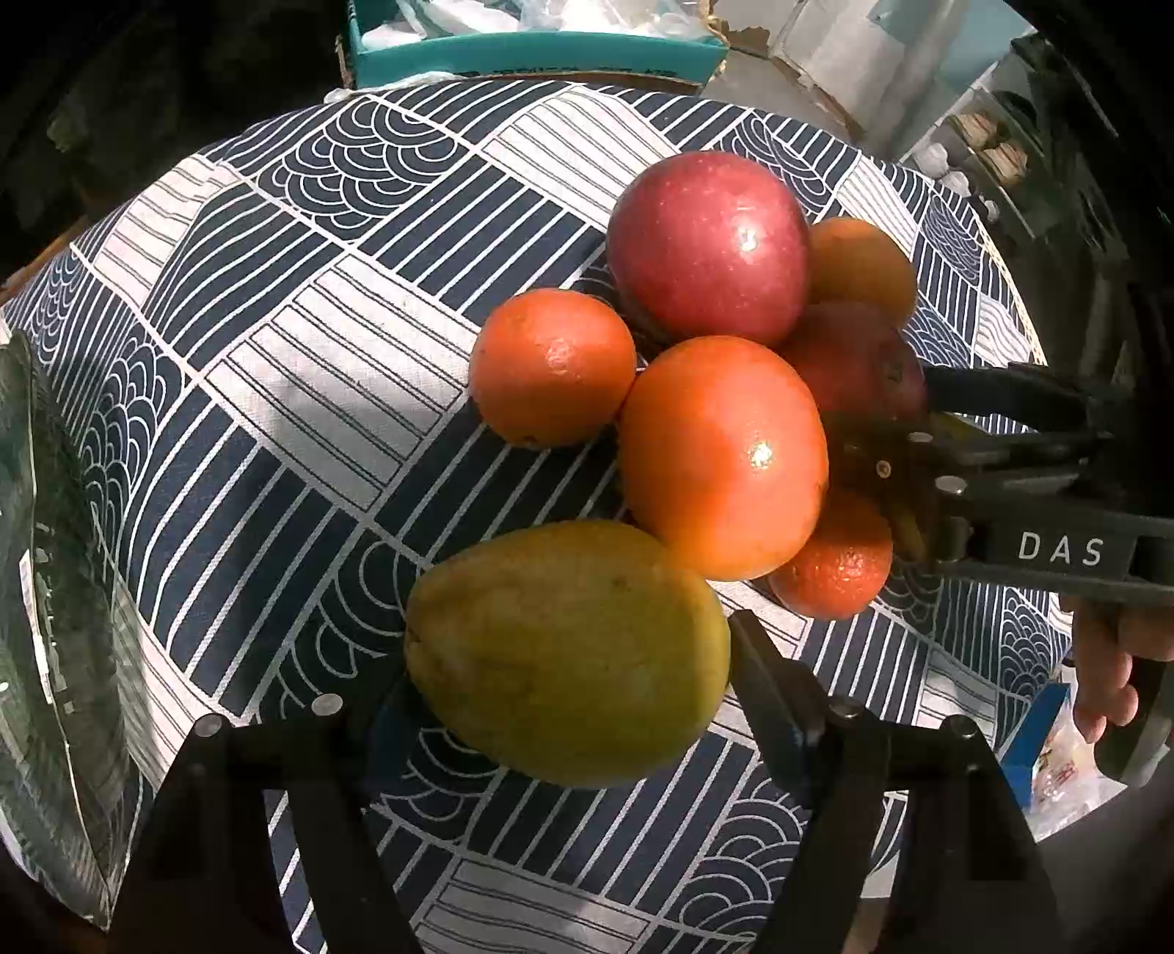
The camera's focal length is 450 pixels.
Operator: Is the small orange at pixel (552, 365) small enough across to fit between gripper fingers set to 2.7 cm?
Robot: No
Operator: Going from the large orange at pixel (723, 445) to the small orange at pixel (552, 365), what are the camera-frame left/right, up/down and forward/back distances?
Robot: Left by 3.9 cm, up by 2.1 cm, forward by 1.1 cm
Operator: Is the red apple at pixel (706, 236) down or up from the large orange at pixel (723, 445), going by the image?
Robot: Up
